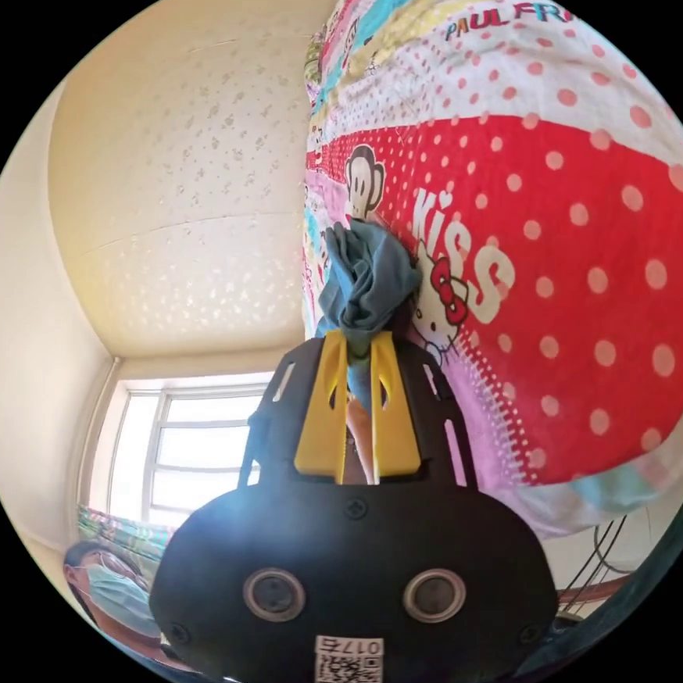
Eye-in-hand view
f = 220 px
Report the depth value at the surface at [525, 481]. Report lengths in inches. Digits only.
2.2

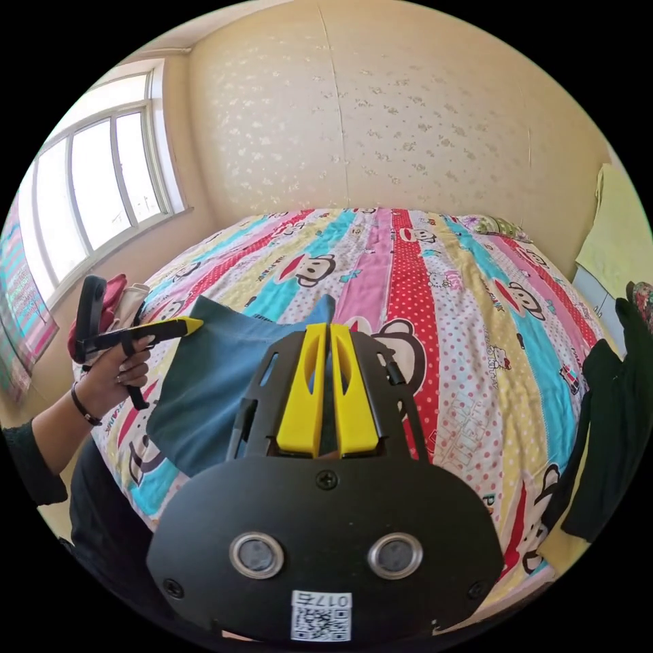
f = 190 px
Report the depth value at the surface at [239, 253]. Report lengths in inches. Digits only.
27.5

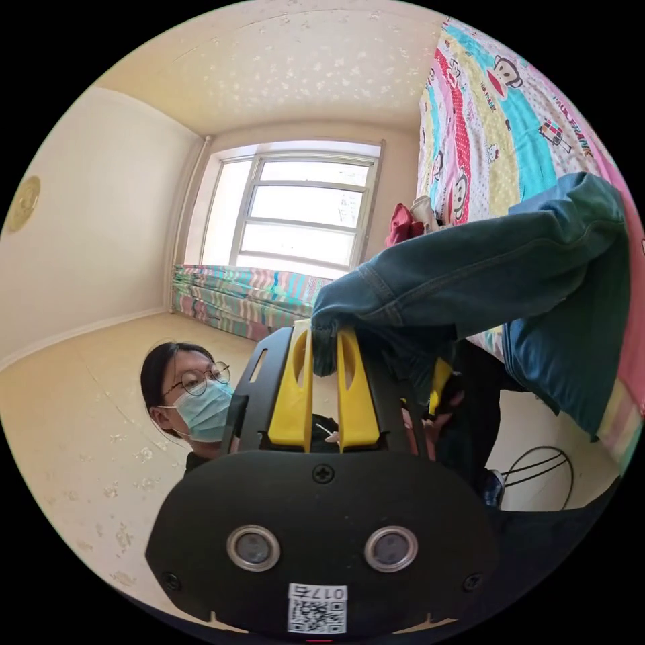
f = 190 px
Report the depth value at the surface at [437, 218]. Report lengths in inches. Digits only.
22.4

